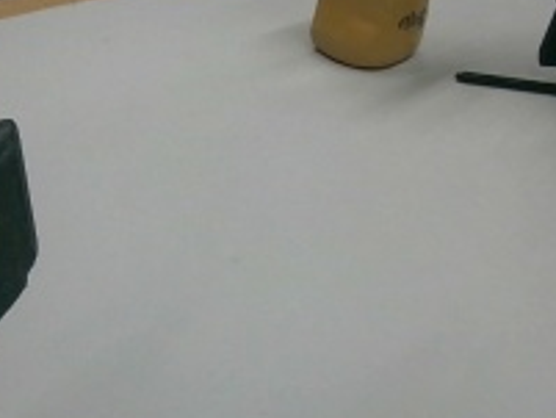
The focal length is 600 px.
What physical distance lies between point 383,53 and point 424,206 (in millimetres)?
155

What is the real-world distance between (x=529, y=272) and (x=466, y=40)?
0.280m

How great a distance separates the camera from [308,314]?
22.7 centimetres

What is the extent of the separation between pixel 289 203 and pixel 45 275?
11.0 centimetres

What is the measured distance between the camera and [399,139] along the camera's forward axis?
0.338m

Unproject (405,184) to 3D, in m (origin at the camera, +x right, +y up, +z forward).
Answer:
(0.064, 0.013, 0.302)

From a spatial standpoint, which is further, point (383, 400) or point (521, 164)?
point (521, 164)

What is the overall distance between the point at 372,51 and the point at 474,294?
0.213 m

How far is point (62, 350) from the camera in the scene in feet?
0.674

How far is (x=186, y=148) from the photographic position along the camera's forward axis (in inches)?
12.32

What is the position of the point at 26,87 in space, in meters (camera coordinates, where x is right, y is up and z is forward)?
(-0.149, 0.072, 0.351)

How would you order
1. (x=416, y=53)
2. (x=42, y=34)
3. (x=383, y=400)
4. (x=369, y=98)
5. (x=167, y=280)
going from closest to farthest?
(x=383, y=400)
(x=167, y=280)
(x=369, y=98)
(x=42, y=34)
(x=416, y=53)

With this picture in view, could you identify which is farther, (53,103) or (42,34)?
(42,34)

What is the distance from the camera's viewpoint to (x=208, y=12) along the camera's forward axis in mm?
484

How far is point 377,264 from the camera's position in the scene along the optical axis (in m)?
0.253

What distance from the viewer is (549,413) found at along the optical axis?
0.200 m

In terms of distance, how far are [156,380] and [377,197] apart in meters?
0.141

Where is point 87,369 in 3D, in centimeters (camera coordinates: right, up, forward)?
(-6.2, -5.2, 20.0)

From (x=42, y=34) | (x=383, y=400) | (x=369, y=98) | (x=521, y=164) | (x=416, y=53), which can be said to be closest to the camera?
(x=383, y=400)

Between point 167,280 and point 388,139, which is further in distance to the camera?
point 388,139

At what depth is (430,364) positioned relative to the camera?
21.3 cm

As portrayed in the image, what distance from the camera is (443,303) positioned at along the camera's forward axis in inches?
9.37

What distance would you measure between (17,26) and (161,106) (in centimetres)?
15.8
